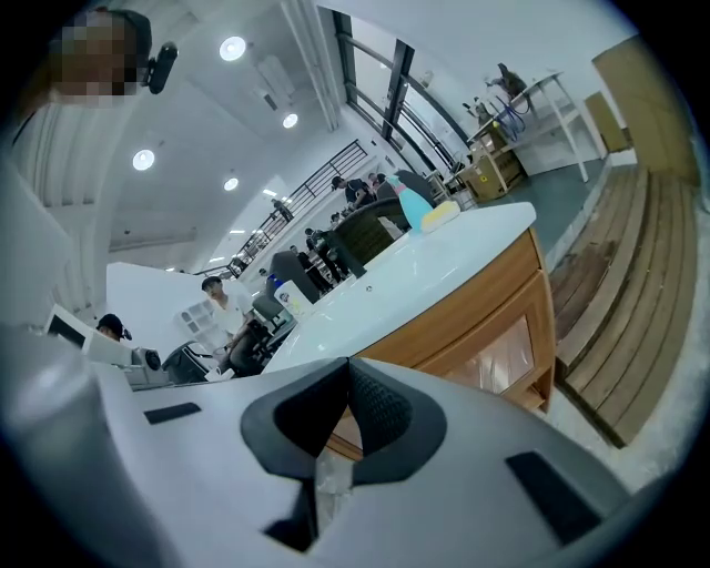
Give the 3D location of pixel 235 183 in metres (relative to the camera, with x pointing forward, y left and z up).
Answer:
(4.660, 4.062, 3.434)

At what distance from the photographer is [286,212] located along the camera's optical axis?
5782 mm

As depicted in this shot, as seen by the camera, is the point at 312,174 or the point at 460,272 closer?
the point at 460,272

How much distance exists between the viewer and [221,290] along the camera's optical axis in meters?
1.431

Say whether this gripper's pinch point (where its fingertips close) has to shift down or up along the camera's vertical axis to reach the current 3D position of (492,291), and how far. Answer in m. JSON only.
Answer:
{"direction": "up", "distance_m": 0.040}

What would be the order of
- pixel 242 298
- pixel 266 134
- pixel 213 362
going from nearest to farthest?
pixel 242 298, pixel 213 362, pixel 266 134

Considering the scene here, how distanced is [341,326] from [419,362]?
0.491ft

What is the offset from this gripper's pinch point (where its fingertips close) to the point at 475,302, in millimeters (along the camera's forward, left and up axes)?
(91, -175, 25)

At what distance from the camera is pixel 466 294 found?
19.5cm

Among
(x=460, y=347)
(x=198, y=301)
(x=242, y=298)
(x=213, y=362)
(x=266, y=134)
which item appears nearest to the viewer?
(x=460, y=347)

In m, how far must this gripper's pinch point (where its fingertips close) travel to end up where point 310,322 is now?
0.419

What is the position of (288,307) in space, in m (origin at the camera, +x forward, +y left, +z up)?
(0.562, 0.221, -0.091)

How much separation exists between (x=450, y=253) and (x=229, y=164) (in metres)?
6.763

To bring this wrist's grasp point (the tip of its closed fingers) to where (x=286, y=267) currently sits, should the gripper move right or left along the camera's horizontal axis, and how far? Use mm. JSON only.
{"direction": "left", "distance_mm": 386}

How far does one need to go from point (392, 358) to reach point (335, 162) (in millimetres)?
6707

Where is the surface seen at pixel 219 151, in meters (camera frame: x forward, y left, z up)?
(3.377, 3.911, 3.839)

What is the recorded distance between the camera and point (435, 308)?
20.3cm

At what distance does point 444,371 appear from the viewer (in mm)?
227

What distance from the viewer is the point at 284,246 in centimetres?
600.2

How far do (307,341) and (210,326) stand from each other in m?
4.102

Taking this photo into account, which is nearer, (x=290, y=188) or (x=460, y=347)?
(x=460, y=347)

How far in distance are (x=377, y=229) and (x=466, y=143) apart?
122.79 inches

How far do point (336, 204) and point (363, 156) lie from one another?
6.503 ft

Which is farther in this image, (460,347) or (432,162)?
(432,162)

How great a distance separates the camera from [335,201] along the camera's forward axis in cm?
569.9

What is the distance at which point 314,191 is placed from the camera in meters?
5.601

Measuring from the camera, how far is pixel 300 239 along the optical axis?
5.962m
